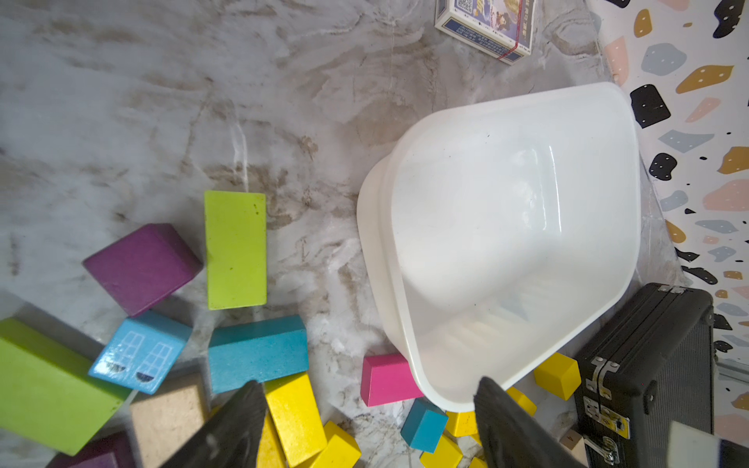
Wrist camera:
Input: If every pixel's x is replaced by image width minus x, does the short yellow block located at column 341, row 454 then sit to the left or right of the small teal cube located at column 139, row 356?
A: right
B: left
Output: B
Input: To make the small teal cube located at column 139, row 356 bump the short yellow block located at column 341, row 454 by a sideways shove, should the shove go leftward or rightward, as the camera sees it?
A: leftward
B: rightward
Output: B
